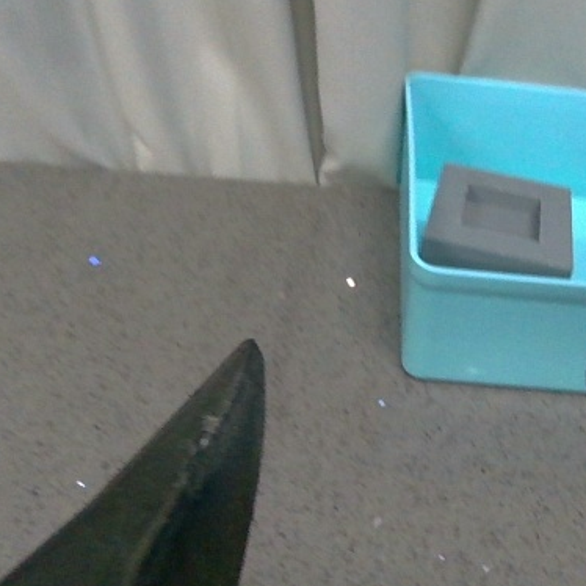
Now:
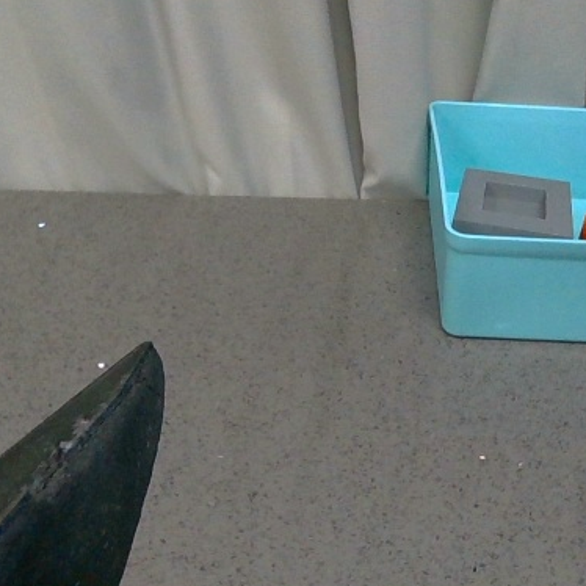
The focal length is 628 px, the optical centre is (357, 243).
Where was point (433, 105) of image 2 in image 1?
[410, 79]
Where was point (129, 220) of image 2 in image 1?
[34, 200]
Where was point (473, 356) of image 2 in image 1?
[438, 407]
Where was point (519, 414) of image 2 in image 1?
[489, 494]
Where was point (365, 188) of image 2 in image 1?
[325, 172]
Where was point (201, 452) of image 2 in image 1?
hidden
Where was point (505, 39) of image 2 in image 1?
[503, 2]
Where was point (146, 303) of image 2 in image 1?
[36, 315]
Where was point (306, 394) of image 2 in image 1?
hidden
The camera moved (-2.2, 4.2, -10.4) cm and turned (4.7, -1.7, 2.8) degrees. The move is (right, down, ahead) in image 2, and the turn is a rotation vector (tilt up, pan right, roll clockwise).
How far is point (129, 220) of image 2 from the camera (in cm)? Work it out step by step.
Match in image 1: (34, 200)
Lens distortion: small
With the camera's turn undone = (34, 200) rotated by (-4.7, 1.7, -2.8) degrees = (57, 267)
Parallax in x = 57 - 129 = -72 px
Pixels from centre = 57 - 357 = -300 px
Depth = (focal length · move right - pixels from centre · move ahead) / parallax = (628 · (-2.2) - (-300) · (-10.4)) / (-72) = (-1381.6 - 3120) / (-72) = -4501.6 / (-72) = 62.5 cm
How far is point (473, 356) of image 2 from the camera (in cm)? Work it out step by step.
Match in image 1: (438, 407)
Lens distortion: small
With the camera's turn undone = (438, 407) rotated by (-4.7, 1.7, -2.8) degrees = (469, 459)
Parallax in y = 459 - 356 = 103 px
Pixels from centre = 459 - 243 = 216 px
Depth = (focal length · move down - pixels from centre · move ahead) / parallax = (628 · 4.2 - 216 · (-10.4)) / 103 = (2637.6 - (-2246.4)) / 103 = 4884 / 103 = 47.4 cm
